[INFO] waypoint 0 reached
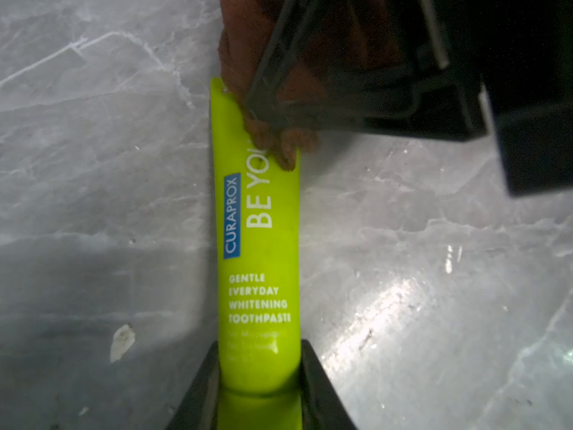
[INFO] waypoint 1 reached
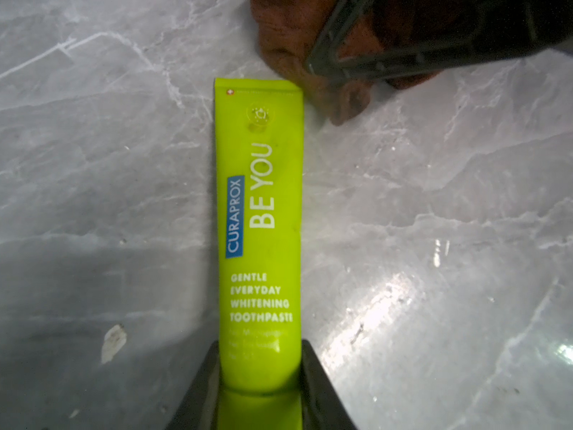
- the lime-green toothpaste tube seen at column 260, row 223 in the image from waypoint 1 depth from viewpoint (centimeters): 9.1
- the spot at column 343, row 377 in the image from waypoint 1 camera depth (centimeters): 10.2
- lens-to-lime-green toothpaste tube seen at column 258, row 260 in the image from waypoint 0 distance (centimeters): 8.7
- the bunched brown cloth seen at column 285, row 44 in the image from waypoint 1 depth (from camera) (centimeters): 11.3
